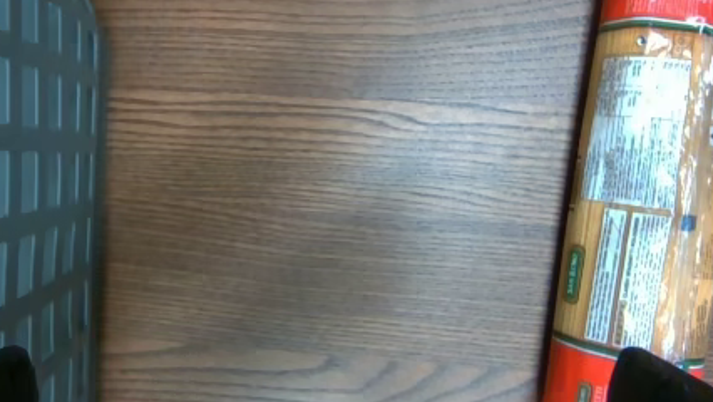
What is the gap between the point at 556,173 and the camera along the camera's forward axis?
344 millimetres

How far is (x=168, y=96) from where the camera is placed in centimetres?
34.2

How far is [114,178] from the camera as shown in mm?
347

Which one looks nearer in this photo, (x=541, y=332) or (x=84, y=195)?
(x=84, y=195)

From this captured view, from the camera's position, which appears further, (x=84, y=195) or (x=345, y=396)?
(x=345, y=396)

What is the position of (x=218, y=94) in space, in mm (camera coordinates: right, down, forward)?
(-89, -68, 342)

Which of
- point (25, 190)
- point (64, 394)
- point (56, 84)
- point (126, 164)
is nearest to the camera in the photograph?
point (25, 190)

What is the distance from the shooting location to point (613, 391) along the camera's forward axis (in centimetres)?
8.8

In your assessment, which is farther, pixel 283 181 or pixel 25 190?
pixel 283 181

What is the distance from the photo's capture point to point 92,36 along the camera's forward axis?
31.3 cm

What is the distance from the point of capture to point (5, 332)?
230 millimetres

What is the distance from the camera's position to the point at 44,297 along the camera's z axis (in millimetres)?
267

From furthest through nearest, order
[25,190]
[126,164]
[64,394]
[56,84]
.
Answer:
[126,164] → [64,394] → [56,84] → [25,190]

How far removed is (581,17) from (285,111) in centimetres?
19.0

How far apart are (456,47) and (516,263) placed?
0.139m

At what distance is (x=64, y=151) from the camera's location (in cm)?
28.3

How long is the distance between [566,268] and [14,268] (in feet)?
0.971

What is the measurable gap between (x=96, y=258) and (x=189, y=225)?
6.5 centimetres

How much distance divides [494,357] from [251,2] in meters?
0.272

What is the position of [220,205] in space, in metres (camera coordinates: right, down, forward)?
(-0.089, 0.003, 0.348)

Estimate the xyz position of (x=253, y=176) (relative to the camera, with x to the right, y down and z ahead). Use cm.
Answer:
(-6.7, -1.6, 34.6)

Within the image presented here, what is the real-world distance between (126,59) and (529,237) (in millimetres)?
281

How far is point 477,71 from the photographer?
34.0 cm
